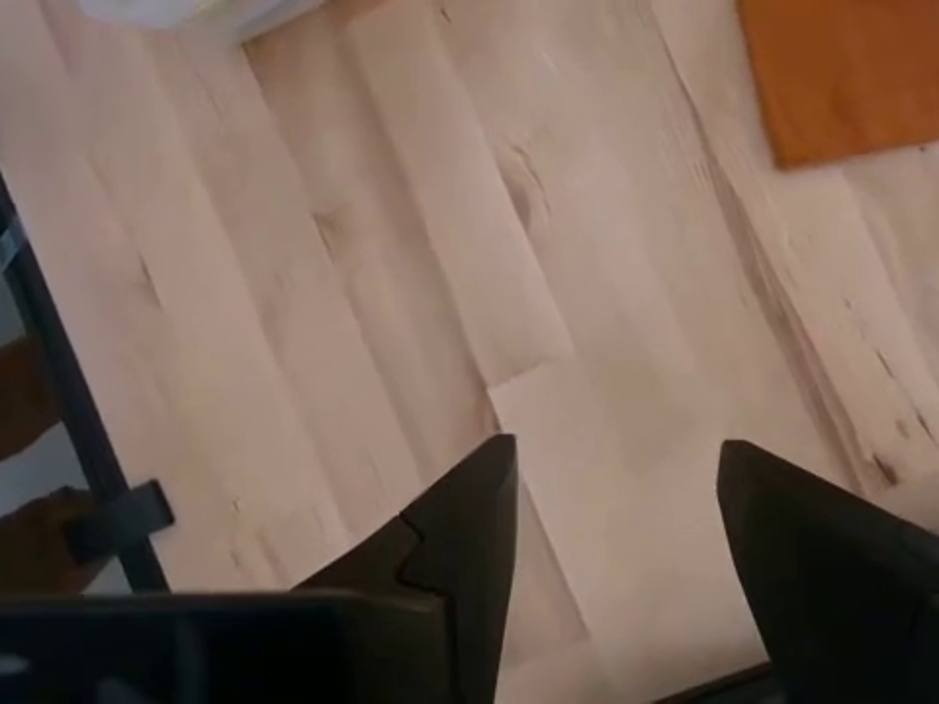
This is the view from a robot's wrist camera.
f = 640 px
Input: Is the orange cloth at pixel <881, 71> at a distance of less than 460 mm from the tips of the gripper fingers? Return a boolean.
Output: true
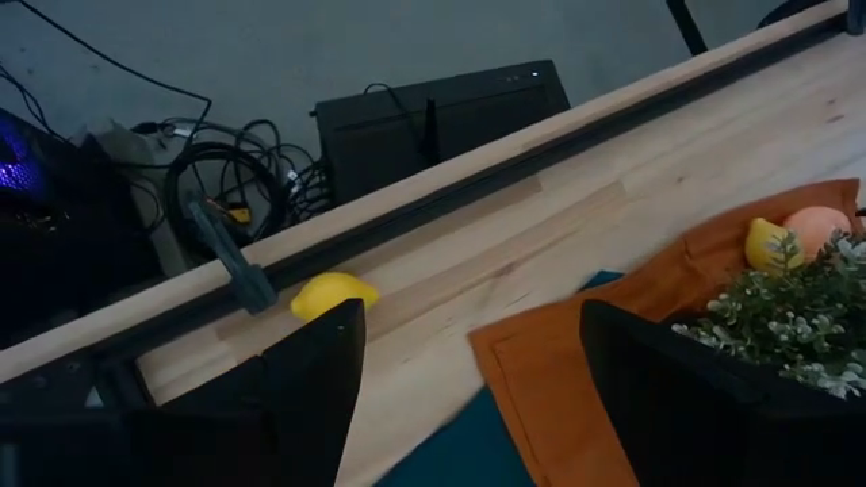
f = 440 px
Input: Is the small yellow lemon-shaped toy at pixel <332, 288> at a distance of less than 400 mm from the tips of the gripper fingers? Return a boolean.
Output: true
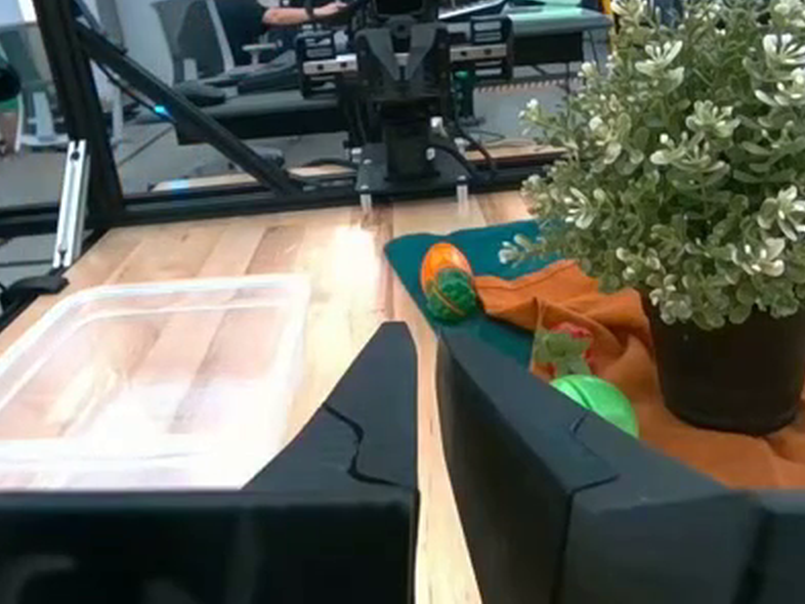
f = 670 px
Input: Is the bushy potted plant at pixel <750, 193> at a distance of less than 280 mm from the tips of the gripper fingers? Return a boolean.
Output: true
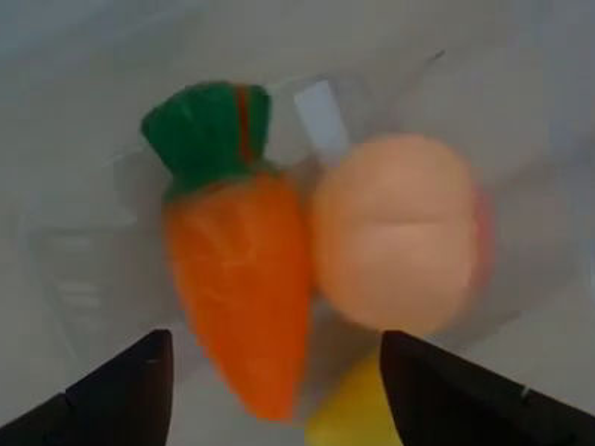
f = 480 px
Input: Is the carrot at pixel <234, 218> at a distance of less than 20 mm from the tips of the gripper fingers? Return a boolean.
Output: false
